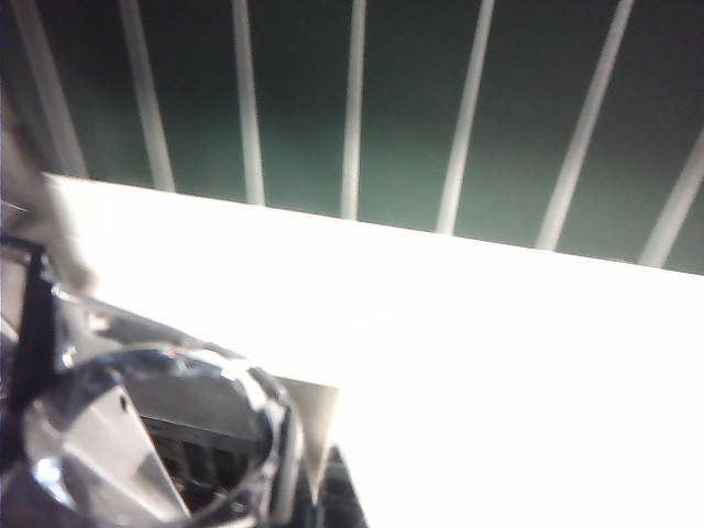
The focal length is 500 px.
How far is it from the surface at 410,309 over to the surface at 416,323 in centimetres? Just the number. 1.7
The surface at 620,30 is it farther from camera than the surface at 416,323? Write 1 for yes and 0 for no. 0
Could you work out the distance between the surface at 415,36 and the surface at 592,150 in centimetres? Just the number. 14.1
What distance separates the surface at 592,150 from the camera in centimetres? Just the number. 34.0
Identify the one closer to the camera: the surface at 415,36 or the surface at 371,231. surface at 415,36
